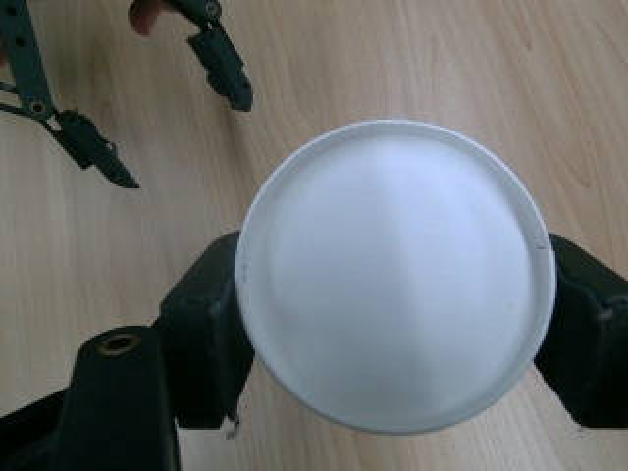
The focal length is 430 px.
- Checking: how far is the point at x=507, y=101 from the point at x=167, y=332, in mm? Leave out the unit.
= 260
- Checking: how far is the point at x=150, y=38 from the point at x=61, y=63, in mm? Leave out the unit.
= 64
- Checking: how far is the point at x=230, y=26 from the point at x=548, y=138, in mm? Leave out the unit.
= 224
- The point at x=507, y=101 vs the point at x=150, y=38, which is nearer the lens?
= point at x=507, y=101
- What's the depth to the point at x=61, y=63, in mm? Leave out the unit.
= 309
